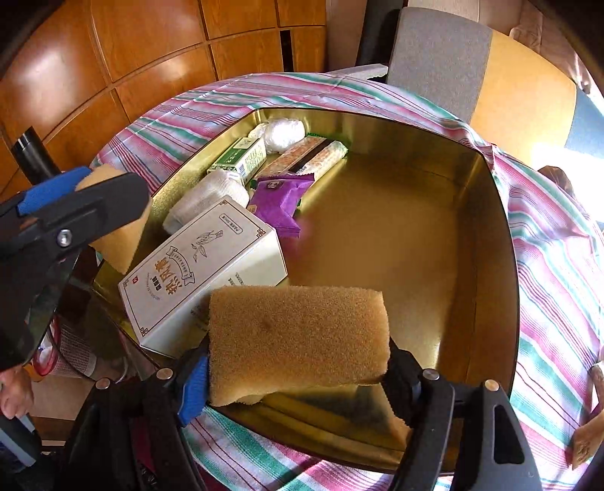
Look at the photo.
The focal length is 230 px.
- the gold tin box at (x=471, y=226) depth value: 7.1 in
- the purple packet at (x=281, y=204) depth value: 6.5 in
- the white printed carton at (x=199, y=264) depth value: 4.6 in
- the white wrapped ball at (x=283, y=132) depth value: 9.4 in
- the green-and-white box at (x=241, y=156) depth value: 8.4 in
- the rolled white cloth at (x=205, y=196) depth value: 6.4 in
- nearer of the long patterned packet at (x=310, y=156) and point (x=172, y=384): point (x=172, y=384)
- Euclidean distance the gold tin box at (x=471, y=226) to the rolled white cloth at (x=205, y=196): 9.6 in
